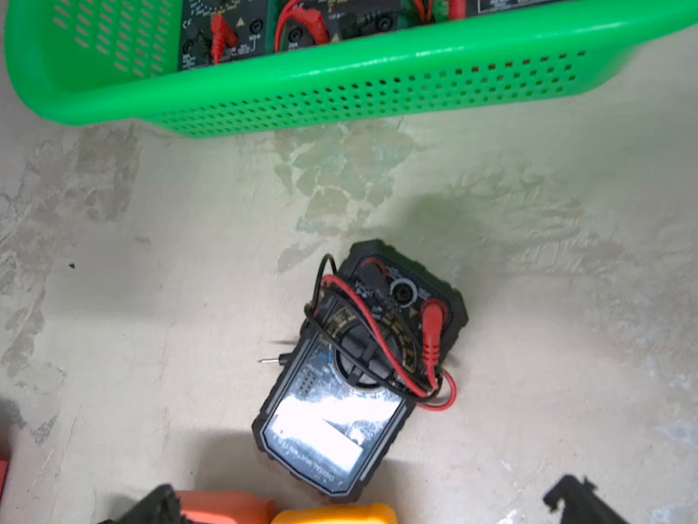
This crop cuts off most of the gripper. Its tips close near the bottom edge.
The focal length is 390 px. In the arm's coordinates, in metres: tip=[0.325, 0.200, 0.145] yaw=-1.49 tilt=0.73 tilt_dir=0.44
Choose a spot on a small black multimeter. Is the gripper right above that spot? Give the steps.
Small black multimeter: pixel (362, 365)
Where the gripper would land: (441, 438)
Gap right in the image ≈ -0.029 m
Gap up in the image ≈ 0.035 m
Image right, in the arm's axes = (cos(yaw), sin(yaw)) = (cos(-1.49), sin(-1.49)) = (0.081, -0.997)
Image up, in the arm's axes = (-sin(yaw), cos(yaw)) = (0.997, 0.081)
Move = gap right × image right + gap up × image up = -0.029 × (0.081, -0.997) + 0.035 × (0.997, 0.081) = (0.033, 0.032) m
Target = tip + move = (0.325, 0.200) + (0.033, 0.032) = (0.358, 0.232) m
Length of the move = √(0.033² + 0.032²) = 0.046 m
Lined up (within 0.02 m)? 0.046 ≥ 0.02, so no
